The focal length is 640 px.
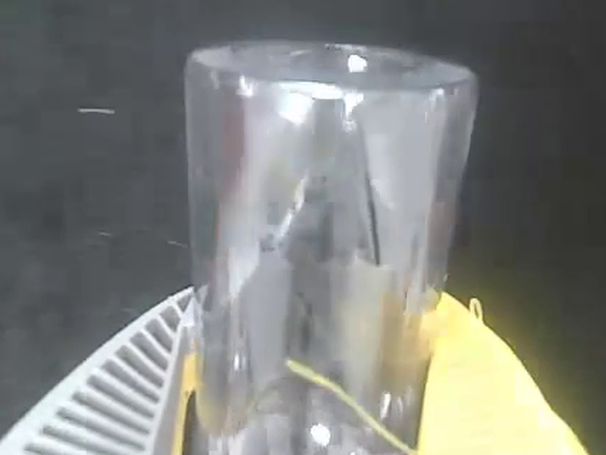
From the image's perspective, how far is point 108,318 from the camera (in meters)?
0.15

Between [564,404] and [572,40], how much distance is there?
89mm

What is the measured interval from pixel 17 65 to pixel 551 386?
144 millimetres

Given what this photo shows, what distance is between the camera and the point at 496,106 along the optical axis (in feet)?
0.46

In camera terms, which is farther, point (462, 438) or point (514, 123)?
point (514, 123)

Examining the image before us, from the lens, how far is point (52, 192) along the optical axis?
0.14m

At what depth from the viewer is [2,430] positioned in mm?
161

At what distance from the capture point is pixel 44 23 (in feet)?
0.42

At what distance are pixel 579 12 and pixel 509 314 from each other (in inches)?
2.74

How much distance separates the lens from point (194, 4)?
12.9 centimetres

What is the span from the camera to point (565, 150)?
0.472 feet

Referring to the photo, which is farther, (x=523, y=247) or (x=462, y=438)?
(x=523, y=247)

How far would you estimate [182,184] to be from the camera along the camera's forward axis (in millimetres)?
141

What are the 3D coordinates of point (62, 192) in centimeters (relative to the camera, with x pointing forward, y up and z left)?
(14.0, 0.8, 5.3)

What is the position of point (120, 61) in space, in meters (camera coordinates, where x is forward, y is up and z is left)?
(0.131, 0.034, 0.037)

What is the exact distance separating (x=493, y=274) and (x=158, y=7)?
0.10 metres

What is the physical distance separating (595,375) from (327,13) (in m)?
0.11

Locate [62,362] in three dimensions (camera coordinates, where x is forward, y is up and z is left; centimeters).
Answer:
(15.5, -3.3, 5.8)

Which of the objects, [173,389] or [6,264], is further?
[6,264]

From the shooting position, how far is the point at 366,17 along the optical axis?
13.3 centimetres

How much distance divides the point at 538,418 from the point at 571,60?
0.08 m
